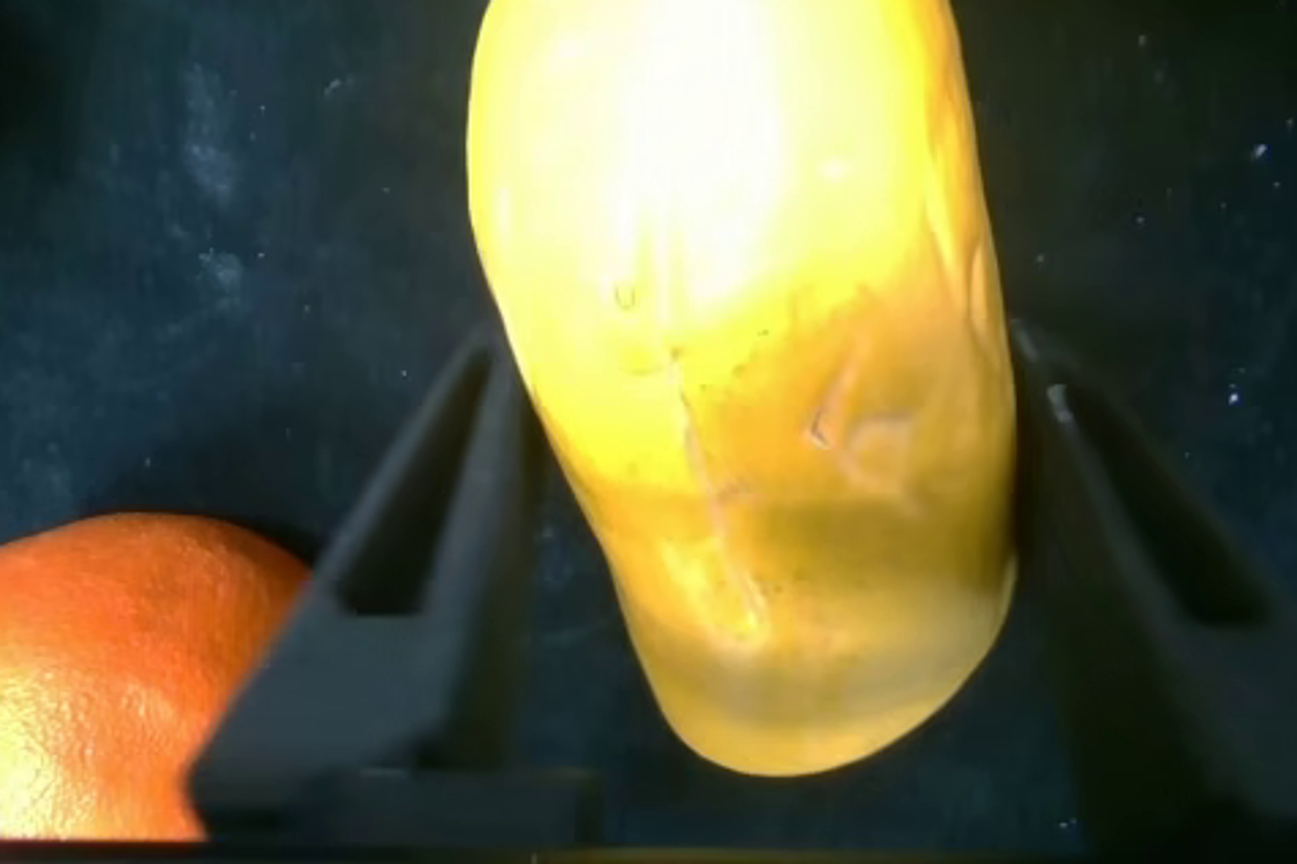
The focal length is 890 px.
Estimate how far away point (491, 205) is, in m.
0.101
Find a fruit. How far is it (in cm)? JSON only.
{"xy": [734, 292], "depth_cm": 8.9}
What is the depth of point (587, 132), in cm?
9.1
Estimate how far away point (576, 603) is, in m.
0.153
